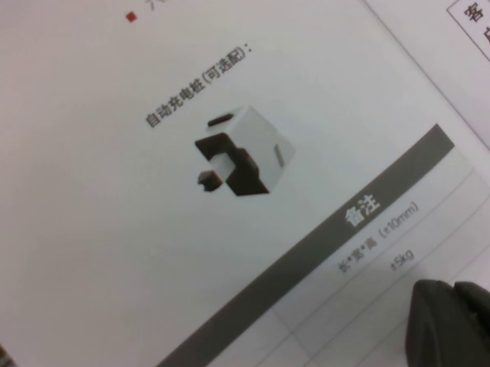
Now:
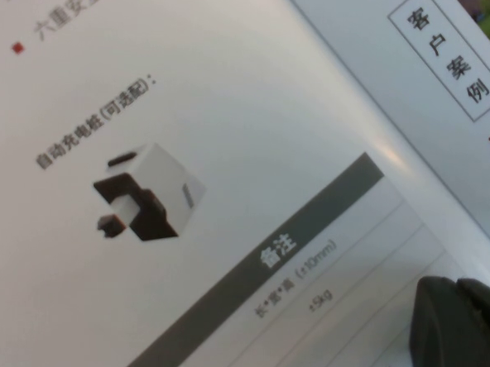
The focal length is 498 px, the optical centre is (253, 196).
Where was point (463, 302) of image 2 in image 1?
on the gripper
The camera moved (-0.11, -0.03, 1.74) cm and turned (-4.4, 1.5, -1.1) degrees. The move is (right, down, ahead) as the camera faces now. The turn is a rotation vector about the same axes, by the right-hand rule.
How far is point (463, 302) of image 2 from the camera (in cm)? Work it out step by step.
Same point in image 1: it moves with the camera, so can't triangulate
Depth ≈ 9.8 cm
